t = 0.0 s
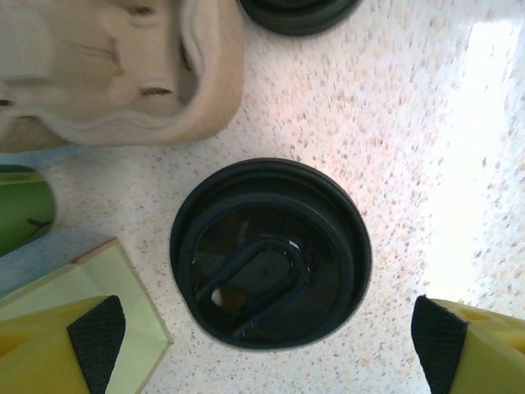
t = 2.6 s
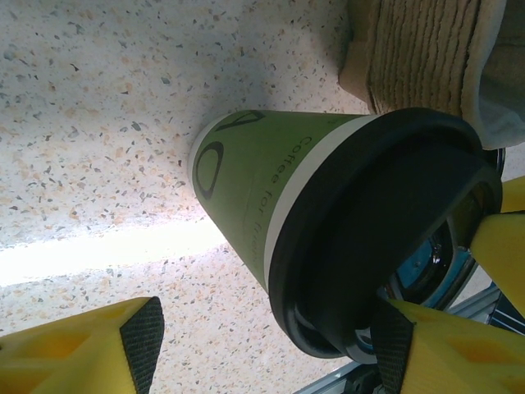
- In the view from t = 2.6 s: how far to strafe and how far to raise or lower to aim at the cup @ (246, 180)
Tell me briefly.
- Roughly 7 millimeters to the left and 27 millimeters up.
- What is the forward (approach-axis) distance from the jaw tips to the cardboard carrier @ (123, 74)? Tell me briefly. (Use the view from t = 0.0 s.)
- About 139 millimeters.
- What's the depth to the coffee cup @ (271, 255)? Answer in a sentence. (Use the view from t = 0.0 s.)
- That's 130 millimeters.
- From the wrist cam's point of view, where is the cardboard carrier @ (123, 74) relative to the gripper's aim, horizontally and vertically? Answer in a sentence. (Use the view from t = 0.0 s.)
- Move 89 millimeters to the left and 51 millimeters up to align with the cardboard carrier @ (123, 74).
